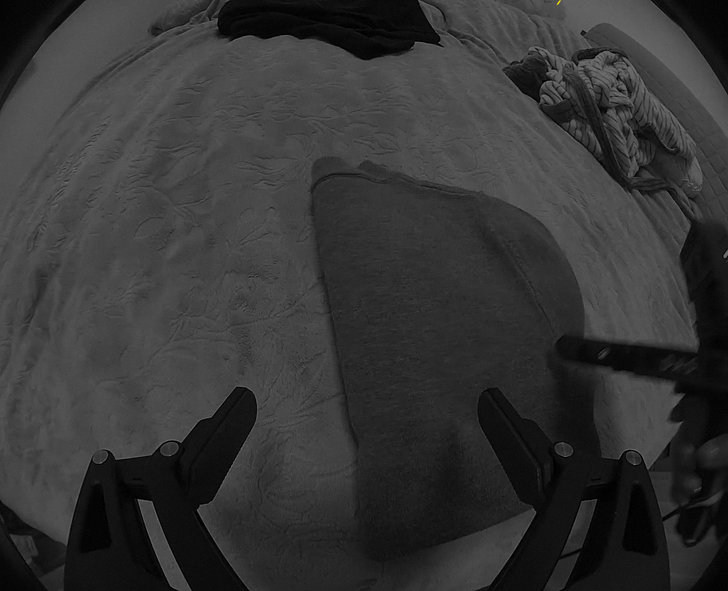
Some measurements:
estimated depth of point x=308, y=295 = 193 millimeters
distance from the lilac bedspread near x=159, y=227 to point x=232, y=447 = 208 millimeters
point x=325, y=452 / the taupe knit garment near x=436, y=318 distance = 110 millimeters
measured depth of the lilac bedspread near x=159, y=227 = 189 millimeters
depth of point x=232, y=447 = 85 millimeters
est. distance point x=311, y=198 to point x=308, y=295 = 90 millimeters
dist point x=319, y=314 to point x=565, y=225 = 336 millimeters
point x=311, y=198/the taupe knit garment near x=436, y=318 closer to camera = the taupe knit garment near x=436, y=318
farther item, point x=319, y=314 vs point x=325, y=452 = point x=319, y=314
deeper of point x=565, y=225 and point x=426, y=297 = point x=565, y=225
